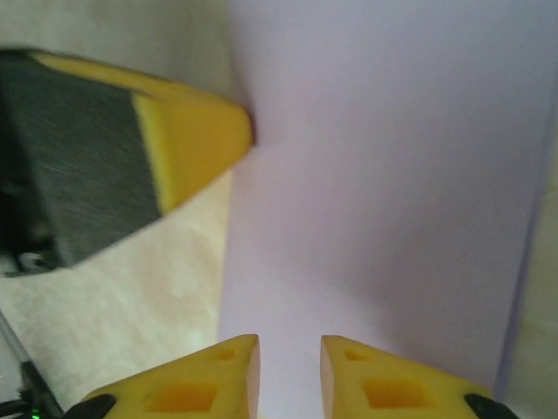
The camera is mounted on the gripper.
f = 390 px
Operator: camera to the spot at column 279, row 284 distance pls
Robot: About 13.6 centimetres.
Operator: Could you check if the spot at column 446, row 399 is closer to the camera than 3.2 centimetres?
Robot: No.
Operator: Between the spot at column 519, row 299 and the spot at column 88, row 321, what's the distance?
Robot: About 28.8 centimetres.
